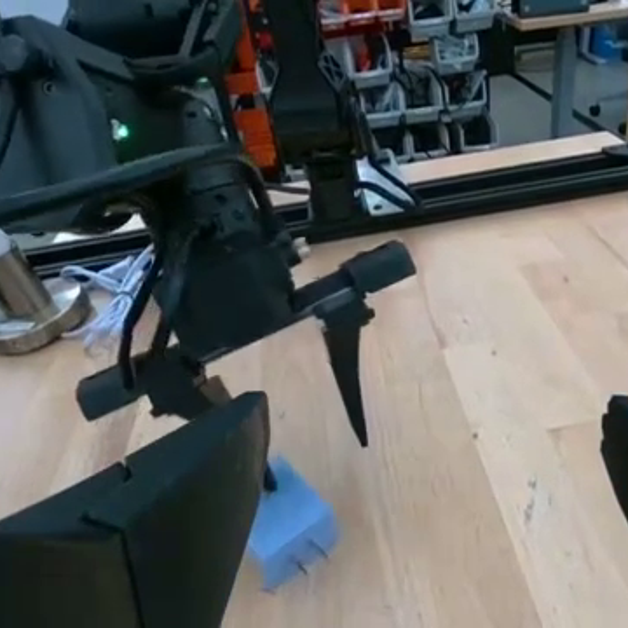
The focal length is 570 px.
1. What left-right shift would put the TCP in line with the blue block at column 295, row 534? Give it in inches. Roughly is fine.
Roughly 2 in to the left.
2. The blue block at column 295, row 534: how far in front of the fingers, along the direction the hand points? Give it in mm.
Close to 134 mm.
